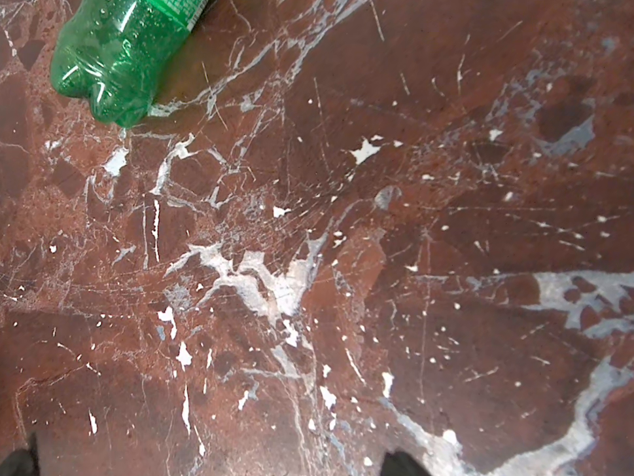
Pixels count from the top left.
How far back from the lens is the point at (521, 267)? A rough figure will do. 20 cm
Where along the depth axis is the point at (515, 101), counting from the camera? A rough figure will do. 21 cm
Depth to the point at (16, 408), please. A rough figure will do. 28 cm
Please tell me the depth of the point at (594, 363) as seen from the camera. A rough figure will do. 20 cm
Tell me how far into the scene the point at (355, 312) sits, measured from the camera. A rough figure will do. 22 cm
